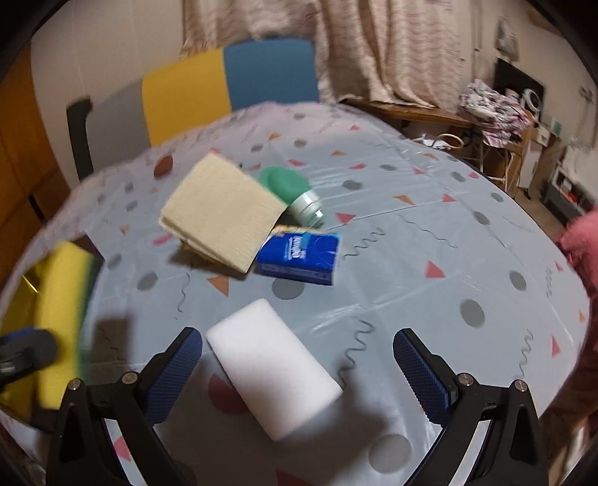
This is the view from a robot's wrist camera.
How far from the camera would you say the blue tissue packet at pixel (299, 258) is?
20.8 cm
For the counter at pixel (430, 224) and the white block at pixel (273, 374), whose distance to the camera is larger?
the counter
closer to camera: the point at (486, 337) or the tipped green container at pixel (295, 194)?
the point at (486, 337)
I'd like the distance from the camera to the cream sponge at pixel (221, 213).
20.7 cm
